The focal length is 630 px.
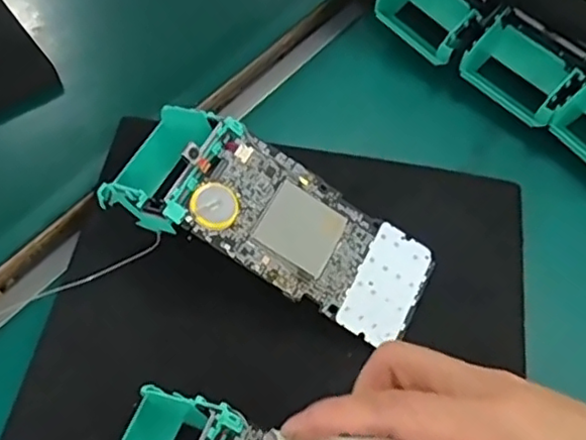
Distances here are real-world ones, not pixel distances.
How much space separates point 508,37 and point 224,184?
23.8 centimetres

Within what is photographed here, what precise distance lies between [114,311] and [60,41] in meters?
0.63

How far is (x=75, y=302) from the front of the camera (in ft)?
1.09

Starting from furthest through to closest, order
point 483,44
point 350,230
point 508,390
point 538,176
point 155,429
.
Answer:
point 483,44 > point 538,176 > point 350,230 > point 155,429 > point 508,390

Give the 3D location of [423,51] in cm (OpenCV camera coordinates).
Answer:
(9.1, -11.7, 44.7)

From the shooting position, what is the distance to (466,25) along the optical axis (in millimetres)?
427

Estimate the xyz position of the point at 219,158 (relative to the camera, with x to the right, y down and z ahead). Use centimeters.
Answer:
(-3.9, -3.2, 33.1)

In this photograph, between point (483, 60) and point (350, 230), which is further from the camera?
point (483, 60)

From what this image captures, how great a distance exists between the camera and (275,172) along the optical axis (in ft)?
1.11

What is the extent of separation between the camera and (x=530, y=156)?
0.41 metres

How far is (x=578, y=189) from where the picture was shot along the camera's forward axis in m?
0.40

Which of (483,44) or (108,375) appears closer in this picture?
(108,375)

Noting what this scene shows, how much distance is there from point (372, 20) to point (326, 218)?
19.2cm

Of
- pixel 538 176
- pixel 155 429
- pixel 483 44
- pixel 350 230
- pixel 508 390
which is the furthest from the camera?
pixel 483 44

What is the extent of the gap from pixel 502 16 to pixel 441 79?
0.179 feet

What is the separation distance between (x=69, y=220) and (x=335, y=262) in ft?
0.53

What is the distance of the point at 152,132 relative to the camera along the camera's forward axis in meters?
0.38

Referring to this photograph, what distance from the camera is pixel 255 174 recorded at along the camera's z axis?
335 mm

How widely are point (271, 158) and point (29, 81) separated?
193mm

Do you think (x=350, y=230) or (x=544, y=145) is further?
(x=544, y=145)

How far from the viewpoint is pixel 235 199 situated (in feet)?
1.06

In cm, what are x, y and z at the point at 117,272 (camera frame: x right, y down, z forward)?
(-9.4, 2.8, 33.6)

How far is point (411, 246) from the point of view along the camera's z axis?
13.76 inches
